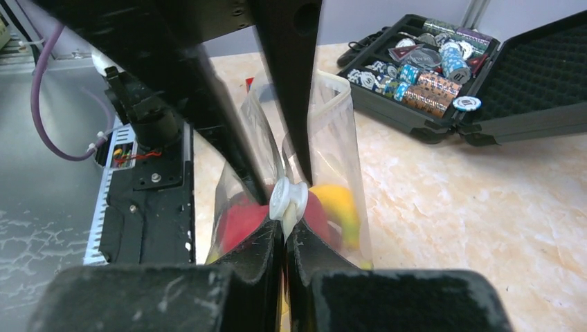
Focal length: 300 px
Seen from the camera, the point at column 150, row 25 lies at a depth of 2.7 inches.
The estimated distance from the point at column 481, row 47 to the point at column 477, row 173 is 10.7 inches.
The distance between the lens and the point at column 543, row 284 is 14.0 inches.
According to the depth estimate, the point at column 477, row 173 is 18.2 inches from the camera.
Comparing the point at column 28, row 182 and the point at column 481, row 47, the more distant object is the point at column 481, row 47.
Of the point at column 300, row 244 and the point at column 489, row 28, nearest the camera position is the point at column 300, row 244.
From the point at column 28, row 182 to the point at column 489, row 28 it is 40.1 inches.
